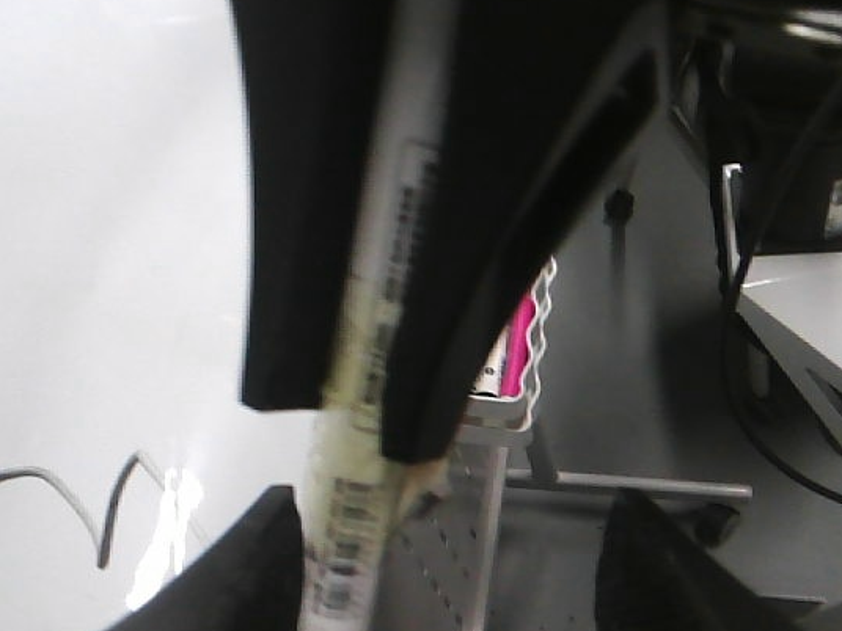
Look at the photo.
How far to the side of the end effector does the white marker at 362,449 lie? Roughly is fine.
13 millimetres left
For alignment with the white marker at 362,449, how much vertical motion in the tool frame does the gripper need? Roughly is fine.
15 millimetres up
